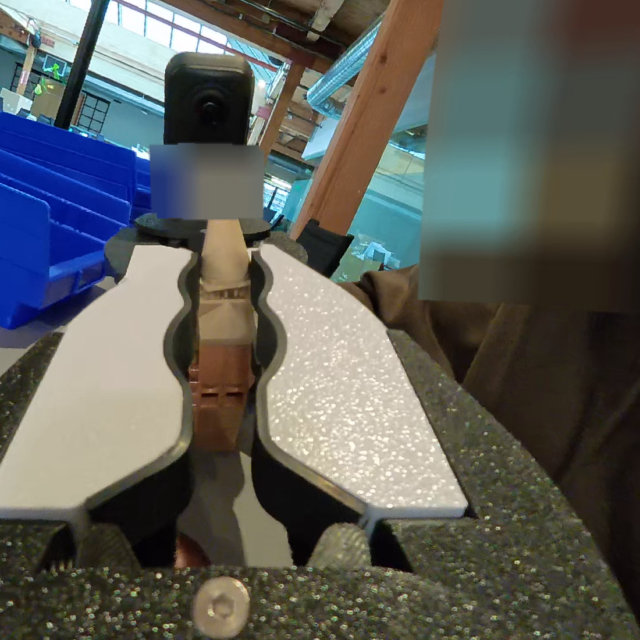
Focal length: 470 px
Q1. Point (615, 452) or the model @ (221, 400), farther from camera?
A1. Point (615, 452).

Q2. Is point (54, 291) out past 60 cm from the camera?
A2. No.

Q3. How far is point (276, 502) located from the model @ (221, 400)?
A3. 7.1 cm.

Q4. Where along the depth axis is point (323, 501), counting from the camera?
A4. 7.0 cm.

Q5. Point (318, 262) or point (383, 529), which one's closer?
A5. Point (383, 529).

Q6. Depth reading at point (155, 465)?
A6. 6.7 cm.

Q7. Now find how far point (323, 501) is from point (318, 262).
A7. 109.6 cm.

